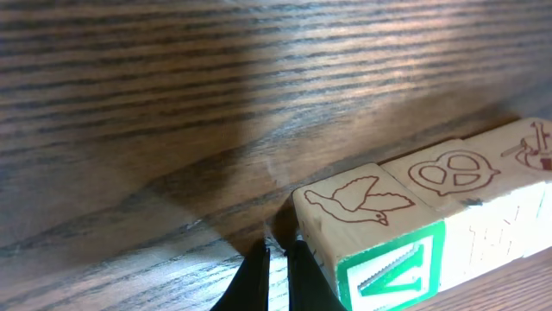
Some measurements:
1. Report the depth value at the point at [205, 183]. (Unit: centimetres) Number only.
7.9
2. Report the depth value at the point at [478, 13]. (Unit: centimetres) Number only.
7.8
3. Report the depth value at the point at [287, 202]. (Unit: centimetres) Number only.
9.0
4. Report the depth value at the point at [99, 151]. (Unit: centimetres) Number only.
6.8
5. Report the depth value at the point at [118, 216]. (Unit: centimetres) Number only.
7.7
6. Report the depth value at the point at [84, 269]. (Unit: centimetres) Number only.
8.1
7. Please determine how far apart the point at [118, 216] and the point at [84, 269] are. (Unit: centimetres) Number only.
2.1
